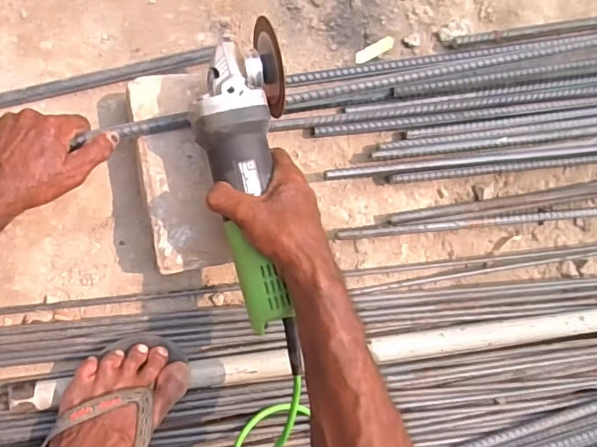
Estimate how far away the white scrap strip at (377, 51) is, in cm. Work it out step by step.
Endpoints: (354, 61), (394, 40)
True size ≈ 5.8 cm
Apparent size = √((394 − 354)² + (61 − 40)²) = 45 px
Focal length ≈ 520 px
Depth = focal length × true size / apparent size = 520 × 5.8 / 45 = 67.0 cm
